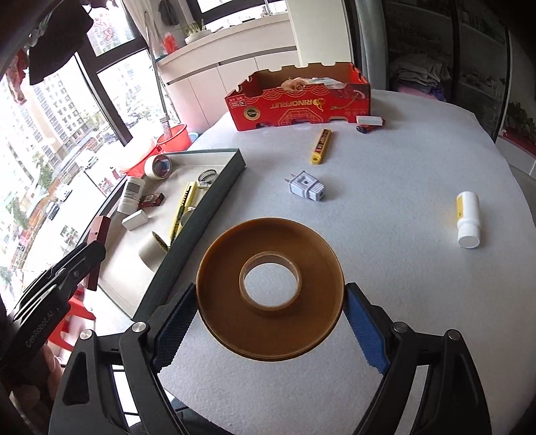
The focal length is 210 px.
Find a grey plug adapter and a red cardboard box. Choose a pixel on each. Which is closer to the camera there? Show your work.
Grey plug adapter: at (307, 186), depth: about 24.8 cm
Red cardboard box: at (298, 101), depth: about 33.9 cm
Compare the depths: 24.8 < 33.9
Answer: grey plug adapter
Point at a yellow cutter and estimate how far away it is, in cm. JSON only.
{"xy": [187, 200], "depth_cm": 29.5}
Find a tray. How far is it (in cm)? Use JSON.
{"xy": [214, 200], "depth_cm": 27.5}
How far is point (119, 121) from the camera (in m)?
1.09
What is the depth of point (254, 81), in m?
0.48
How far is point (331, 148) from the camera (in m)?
0.31
